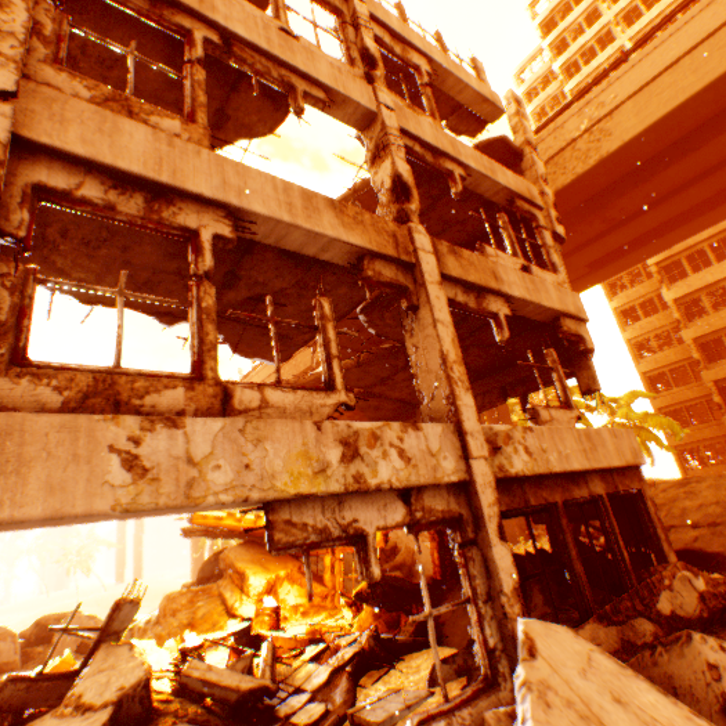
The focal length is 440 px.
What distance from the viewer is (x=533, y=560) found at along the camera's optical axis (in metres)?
7.71

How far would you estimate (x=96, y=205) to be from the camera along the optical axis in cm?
380

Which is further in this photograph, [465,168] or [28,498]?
[465,168]

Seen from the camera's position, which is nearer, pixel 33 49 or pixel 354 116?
pixel 33 49

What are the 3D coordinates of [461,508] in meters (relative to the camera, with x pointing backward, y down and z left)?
(-5.14, 1.66, -1.12)

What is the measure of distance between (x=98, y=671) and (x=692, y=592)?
833 cm

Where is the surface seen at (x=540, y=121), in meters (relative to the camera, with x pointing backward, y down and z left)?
(-48.73, -26.58, -19.36)

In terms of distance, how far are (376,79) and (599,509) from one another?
26.8 feet

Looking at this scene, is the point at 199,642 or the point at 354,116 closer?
the point at 354,116

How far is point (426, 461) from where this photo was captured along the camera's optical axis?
494 cm

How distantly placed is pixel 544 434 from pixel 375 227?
12.8ft

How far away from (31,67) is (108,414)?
333cm

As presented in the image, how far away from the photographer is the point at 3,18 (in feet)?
12.1

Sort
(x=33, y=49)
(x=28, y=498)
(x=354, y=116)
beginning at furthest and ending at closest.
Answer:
(x=354, y=116) → (x=33, y=49) → (x=28, y=498)

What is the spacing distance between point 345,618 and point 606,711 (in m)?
9.76

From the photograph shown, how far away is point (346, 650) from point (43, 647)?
12.9m

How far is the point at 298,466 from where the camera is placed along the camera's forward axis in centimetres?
392

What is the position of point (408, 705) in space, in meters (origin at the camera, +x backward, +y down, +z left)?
(-5.88, 4.46, -0.59)

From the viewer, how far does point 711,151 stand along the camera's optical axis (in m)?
19.4

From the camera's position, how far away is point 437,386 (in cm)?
577

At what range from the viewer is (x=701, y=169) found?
20.4 metres

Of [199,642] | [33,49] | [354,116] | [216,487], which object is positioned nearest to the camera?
[216,487]

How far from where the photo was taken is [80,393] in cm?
316
